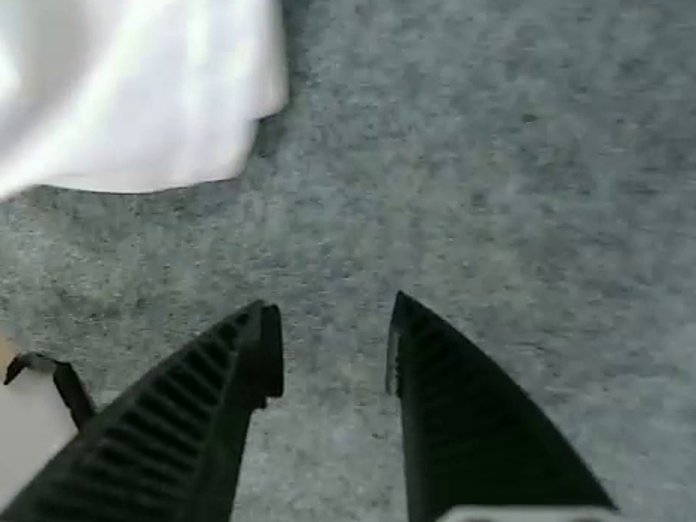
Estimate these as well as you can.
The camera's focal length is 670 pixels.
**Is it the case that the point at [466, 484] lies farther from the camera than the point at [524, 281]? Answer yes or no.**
no

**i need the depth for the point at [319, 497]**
263 millimeters

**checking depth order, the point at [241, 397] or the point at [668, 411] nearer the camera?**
the point at [241, 397]

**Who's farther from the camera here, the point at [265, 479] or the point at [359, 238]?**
the point at [265, 479]

